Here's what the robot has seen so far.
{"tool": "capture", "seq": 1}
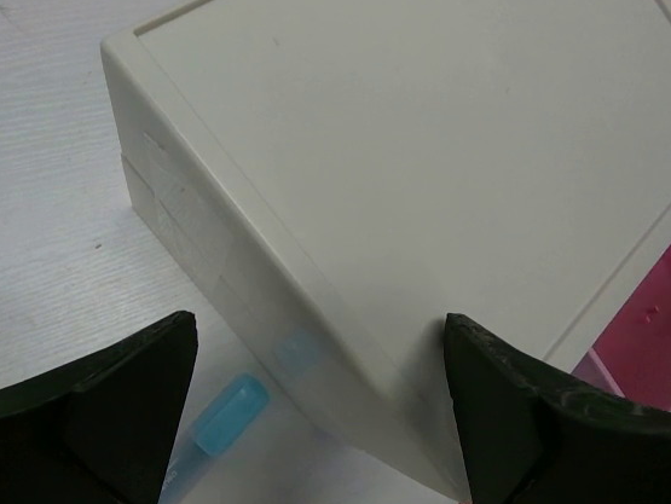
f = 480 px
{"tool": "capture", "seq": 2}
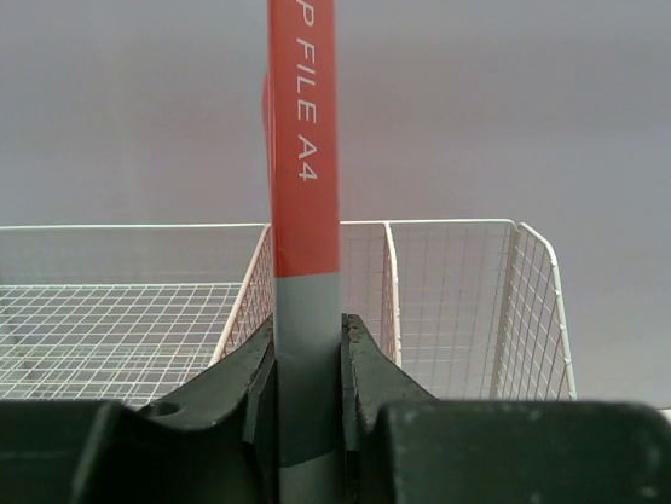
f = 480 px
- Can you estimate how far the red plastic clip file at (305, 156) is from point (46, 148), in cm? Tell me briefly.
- Around 32.0 cm, point to point.
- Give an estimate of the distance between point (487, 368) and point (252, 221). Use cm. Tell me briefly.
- ~26.4 cm
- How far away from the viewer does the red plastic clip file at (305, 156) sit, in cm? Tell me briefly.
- Looks like 10.4 cm.
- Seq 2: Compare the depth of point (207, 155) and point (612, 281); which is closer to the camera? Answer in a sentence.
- It's point (207, 155).
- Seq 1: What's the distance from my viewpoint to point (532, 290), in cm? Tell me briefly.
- Maybe 16.1 cm.
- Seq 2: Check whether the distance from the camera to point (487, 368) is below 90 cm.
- Yes.
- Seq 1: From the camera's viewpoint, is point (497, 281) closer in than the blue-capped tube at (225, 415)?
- Yes.
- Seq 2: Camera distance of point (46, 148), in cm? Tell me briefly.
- 34.5 cm.
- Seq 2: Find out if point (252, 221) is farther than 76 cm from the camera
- No.
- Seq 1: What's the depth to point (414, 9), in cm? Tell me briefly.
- 16.3 cm from the camera.
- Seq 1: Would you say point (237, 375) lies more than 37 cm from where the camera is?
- No.
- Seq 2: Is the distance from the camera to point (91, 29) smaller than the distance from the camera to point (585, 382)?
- Yes.
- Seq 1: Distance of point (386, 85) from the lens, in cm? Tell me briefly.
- Maybe 15.4 cm.
